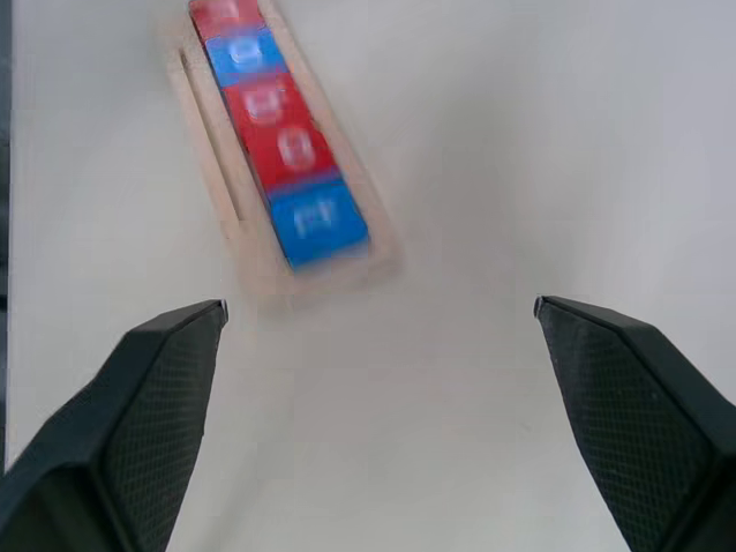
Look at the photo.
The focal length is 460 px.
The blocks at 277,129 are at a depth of 20.2 centimetres.
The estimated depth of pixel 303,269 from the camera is 17.5 centimetres.
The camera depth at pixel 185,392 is 7.7 centimetres.
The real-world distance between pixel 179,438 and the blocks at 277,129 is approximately 15.7 centimetres.
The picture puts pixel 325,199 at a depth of 18.6 centimetres.
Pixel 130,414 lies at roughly 6.0 centimetres from the camera.
